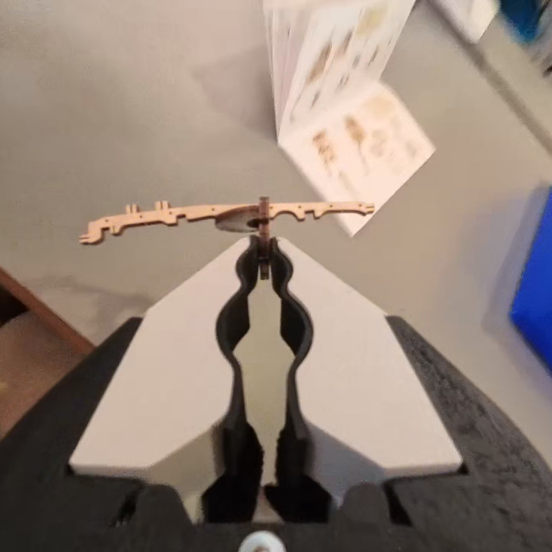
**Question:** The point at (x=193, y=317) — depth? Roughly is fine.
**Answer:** 0.09 metres

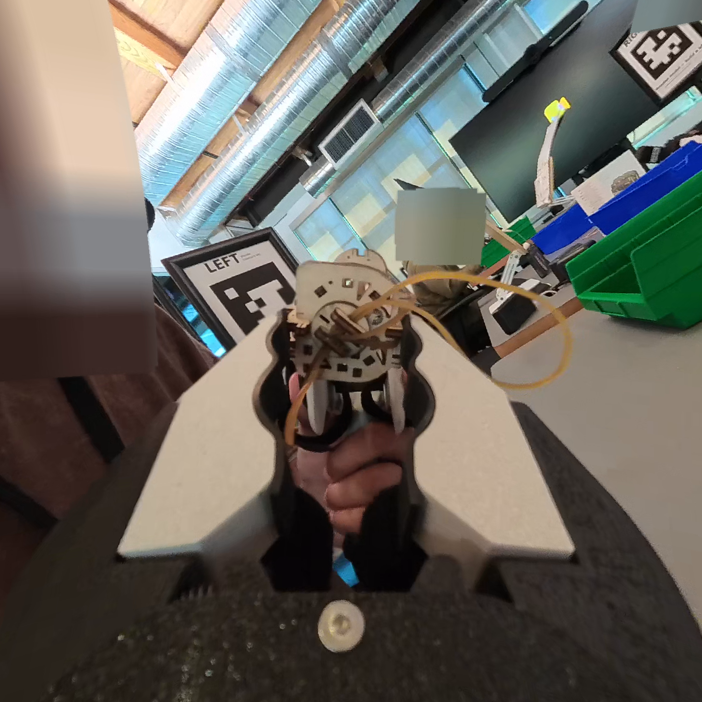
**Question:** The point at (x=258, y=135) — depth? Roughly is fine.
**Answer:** 3.39 metres

